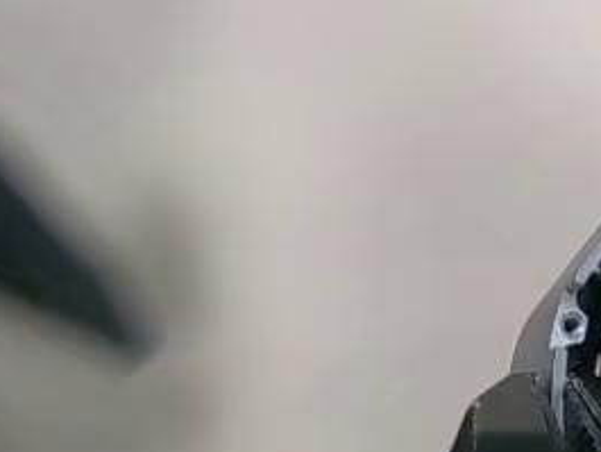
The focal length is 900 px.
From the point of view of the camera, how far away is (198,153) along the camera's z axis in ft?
0.677

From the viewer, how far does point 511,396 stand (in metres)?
0.082

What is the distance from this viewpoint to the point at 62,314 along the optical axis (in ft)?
0.507

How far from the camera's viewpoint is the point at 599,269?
10.3 centimetres

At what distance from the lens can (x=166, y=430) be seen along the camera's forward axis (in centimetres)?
16.7

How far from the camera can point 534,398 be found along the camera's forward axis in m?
0.082
